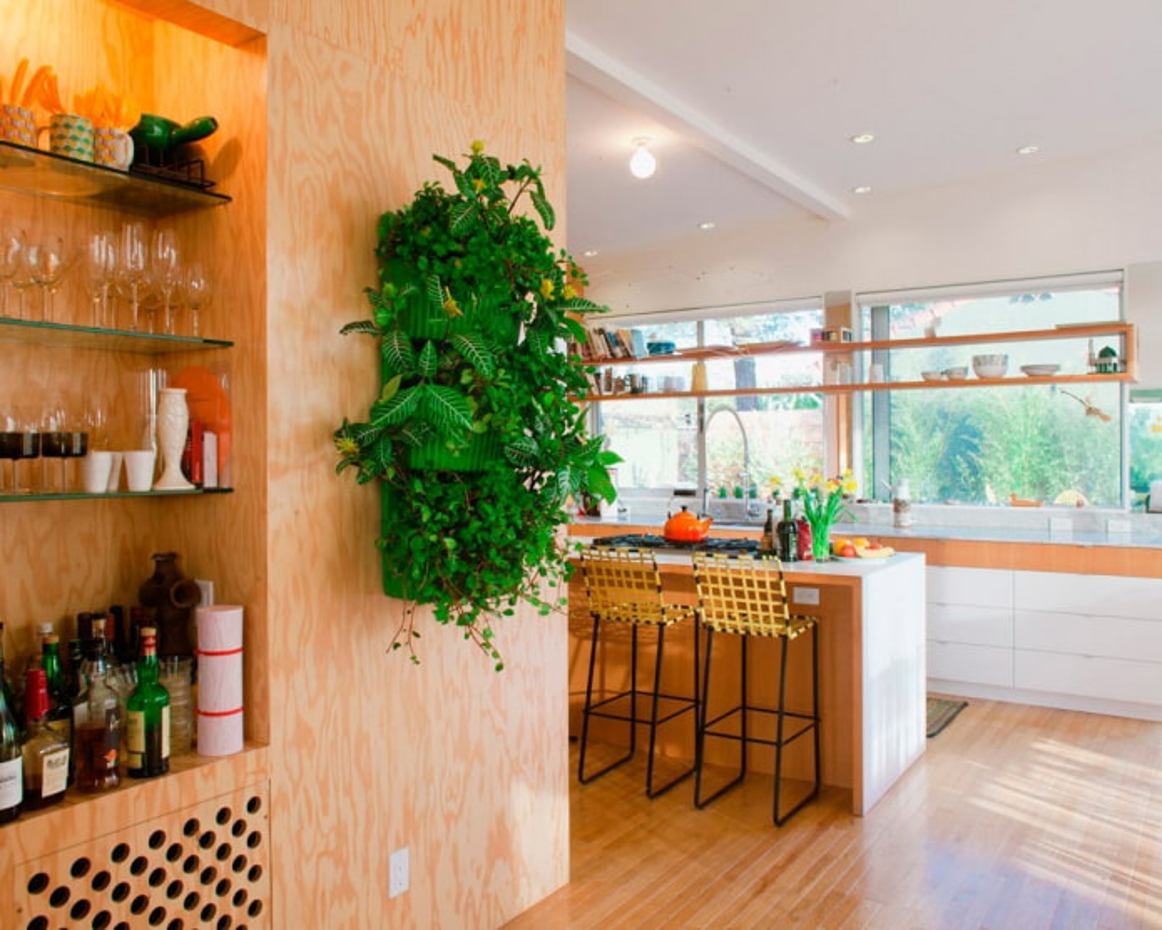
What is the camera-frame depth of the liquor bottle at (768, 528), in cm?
396.3
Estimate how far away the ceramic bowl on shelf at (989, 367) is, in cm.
549.6
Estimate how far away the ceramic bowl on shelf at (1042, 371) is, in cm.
534.0
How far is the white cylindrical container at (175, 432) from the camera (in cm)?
195.1
